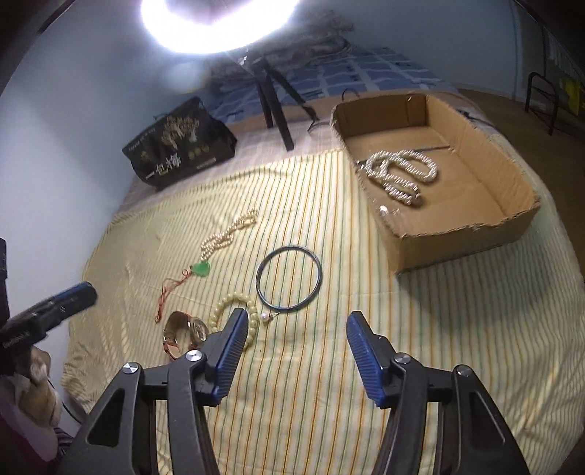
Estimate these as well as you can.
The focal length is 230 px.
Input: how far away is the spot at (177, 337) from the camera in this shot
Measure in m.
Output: 0.231 metres
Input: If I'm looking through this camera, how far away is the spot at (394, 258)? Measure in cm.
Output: 16.9 centimetres
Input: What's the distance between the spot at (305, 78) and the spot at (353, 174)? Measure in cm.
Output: 70.2 centimetres
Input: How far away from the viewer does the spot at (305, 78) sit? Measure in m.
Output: 0.671 metres
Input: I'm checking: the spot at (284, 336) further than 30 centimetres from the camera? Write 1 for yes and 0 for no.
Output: 0
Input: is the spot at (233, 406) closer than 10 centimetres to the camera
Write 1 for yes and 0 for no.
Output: 0
